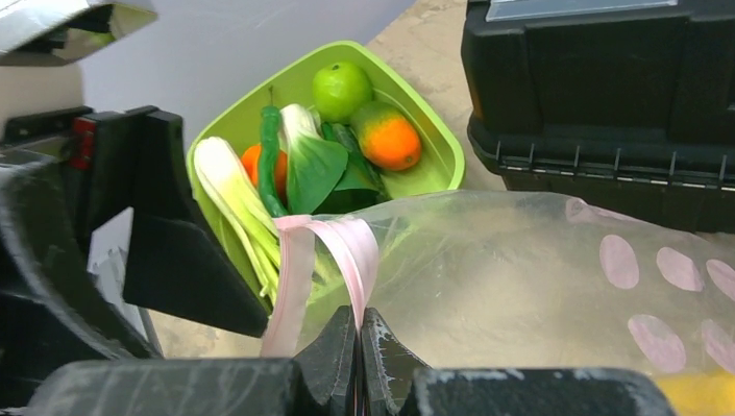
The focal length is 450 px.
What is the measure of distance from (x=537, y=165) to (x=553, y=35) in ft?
0.317

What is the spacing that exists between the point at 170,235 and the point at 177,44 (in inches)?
17.97

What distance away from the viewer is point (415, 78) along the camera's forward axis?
621 mm

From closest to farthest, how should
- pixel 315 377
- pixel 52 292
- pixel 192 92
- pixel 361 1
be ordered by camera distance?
1. pixel 315 377
2. pixel 52 292
3. pixel 192 92
4. pixel 361 1

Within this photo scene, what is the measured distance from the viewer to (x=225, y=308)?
0.236 meters

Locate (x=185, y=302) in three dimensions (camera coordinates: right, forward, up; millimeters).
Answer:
(-96, 237, -50)

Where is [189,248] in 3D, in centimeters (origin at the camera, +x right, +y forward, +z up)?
(-9.0, 22.7, -2.0)

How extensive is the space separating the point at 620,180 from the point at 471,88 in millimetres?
118

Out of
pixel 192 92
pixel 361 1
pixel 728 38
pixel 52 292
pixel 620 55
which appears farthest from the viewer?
pixel 361 1

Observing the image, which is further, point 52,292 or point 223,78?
point 223,78

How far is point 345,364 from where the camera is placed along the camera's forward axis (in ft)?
0.293

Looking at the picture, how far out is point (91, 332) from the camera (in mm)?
133

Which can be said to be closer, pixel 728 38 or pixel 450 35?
pixel 728 38

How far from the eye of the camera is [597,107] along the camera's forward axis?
28.5 cm

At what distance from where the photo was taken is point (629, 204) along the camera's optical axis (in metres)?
0.343

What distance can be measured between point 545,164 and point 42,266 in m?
0.300

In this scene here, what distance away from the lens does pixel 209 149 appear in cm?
56.9

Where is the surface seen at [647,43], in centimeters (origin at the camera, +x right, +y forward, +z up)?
(15.1, 24.1, 8.9)

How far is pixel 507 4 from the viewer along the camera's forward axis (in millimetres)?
286

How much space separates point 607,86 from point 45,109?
286 millimetres

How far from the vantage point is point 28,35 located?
13.3 centimetres

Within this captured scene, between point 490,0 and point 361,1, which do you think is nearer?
point 490,0

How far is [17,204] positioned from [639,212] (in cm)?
38.3
